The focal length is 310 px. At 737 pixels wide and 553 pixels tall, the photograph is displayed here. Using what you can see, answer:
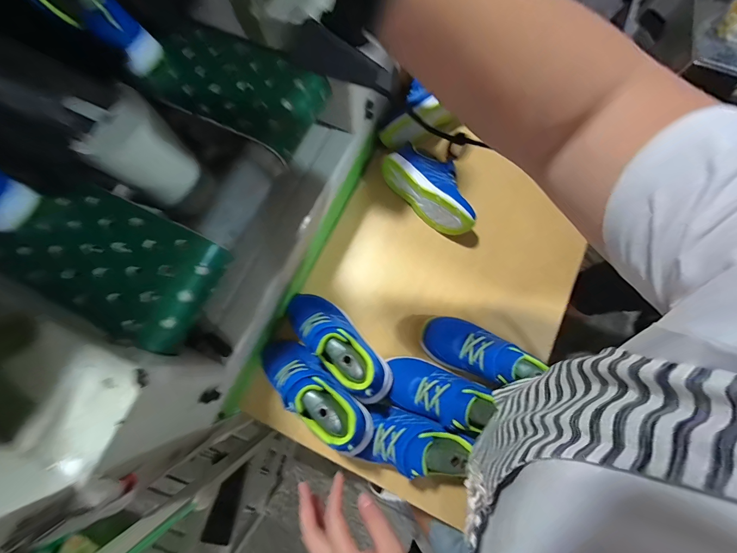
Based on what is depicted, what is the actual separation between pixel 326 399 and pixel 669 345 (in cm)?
38.6

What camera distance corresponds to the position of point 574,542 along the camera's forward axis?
0.18 meters

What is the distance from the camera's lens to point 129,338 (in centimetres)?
34.0

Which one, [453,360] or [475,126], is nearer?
[475,126]

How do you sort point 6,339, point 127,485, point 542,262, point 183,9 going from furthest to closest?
point 542,262
point 183,9
point 127,485
point 6,339

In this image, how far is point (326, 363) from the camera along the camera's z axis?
0.48 metres

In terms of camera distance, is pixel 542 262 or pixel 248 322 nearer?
pixel 248 322

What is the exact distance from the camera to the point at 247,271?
48.7cm

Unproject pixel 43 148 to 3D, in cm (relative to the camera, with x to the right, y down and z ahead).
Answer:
(-41.7, -16.4, 40.1)

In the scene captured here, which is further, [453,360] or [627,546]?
[453,360]

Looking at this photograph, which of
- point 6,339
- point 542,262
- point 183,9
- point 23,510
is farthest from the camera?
point 542,262

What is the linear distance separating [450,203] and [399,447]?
1.338 ft

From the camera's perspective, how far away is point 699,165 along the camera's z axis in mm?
164

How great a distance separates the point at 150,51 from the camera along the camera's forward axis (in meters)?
0.43

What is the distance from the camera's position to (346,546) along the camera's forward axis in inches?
12.04

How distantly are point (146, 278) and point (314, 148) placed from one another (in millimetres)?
336

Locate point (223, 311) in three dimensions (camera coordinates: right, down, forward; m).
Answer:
(-0.218, 0.052, 0.470)

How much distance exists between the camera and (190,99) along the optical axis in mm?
422

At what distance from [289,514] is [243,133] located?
4.548ft

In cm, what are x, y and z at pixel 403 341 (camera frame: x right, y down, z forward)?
(6.7, 12.3, 58.8)

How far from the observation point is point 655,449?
0.538 feet

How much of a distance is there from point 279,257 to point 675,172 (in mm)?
453

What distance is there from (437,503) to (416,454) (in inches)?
5.67
